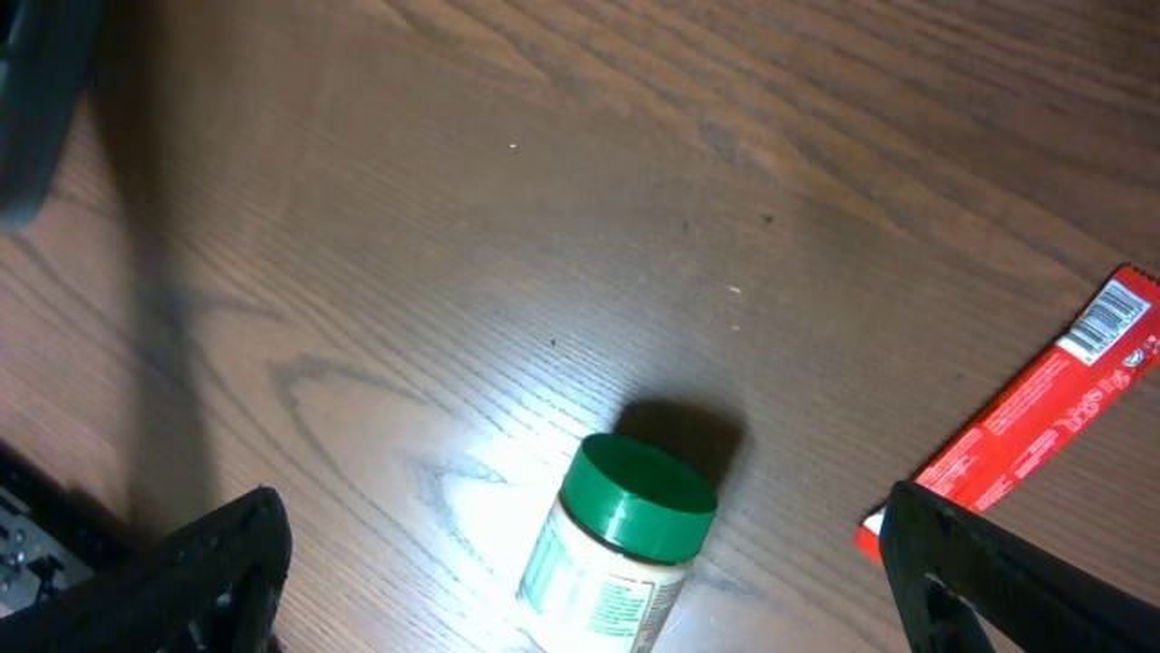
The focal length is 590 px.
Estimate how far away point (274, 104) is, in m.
0.347
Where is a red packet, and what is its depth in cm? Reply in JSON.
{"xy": [1106, 352], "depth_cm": 23.0}
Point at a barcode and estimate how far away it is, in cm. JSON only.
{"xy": [1113, 311], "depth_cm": 23.0}
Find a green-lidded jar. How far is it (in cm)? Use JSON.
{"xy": [629, 517], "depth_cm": 23.1}
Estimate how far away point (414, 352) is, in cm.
33.0
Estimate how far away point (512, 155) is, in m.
0.307
